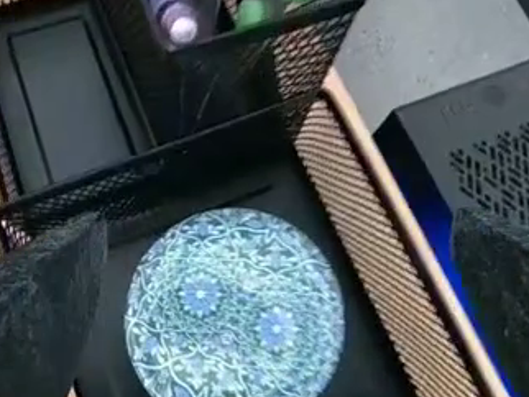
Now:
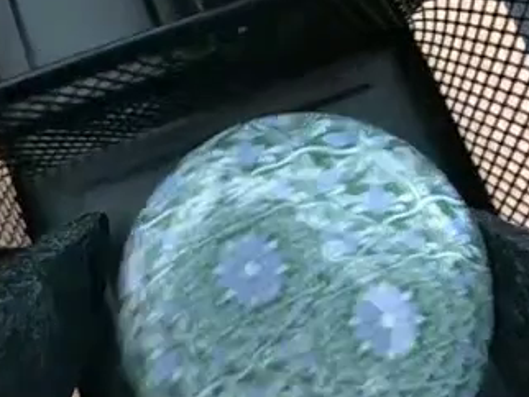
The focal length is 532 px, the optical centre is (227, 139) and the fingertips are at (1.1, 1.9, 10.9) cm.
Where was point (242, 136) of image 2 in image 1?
[200, 219]
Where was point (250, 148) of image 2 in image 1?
[205, 226]
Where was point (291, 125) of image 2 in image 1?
[229, 214]
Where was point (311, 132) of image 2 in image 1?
[241, 219]
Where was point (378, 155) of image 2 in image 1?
[279, 234]
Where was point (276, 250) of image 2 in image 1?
[215, 284]
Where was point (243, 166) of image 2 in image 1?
[200, 236]
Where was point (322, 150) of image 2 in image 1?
[246, 229]
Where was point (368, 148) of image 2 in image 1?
[273, 230]
